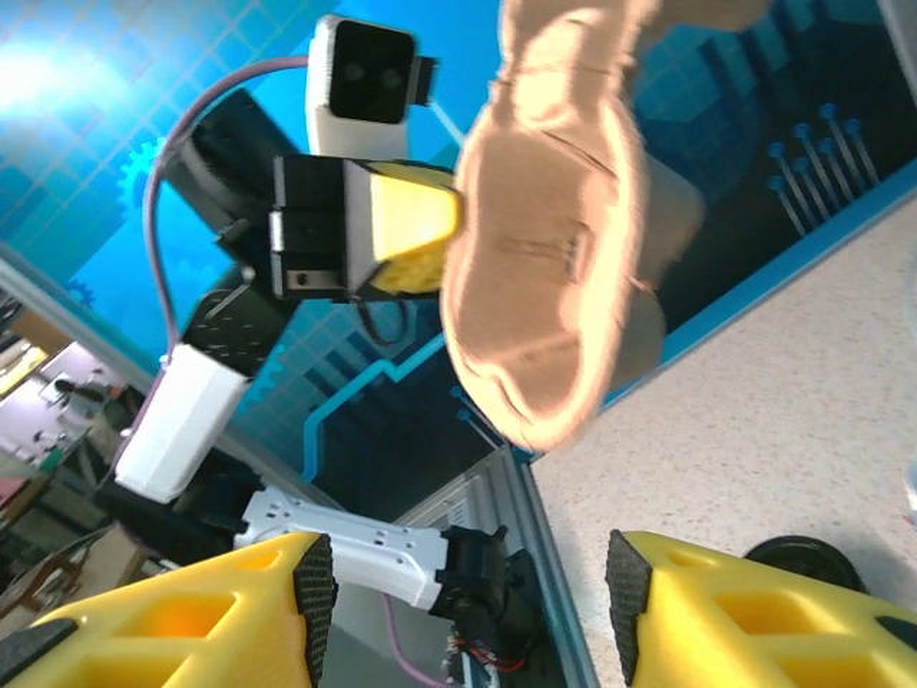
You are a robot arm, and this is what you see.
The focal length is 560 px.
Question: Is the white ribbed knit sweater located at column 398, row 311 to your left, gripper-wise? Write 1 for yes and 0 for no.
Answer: No white ribbed knit sweater visible.

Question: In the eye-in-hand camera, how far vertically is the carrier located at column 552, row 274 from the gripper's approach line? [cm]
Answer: up by 0.7

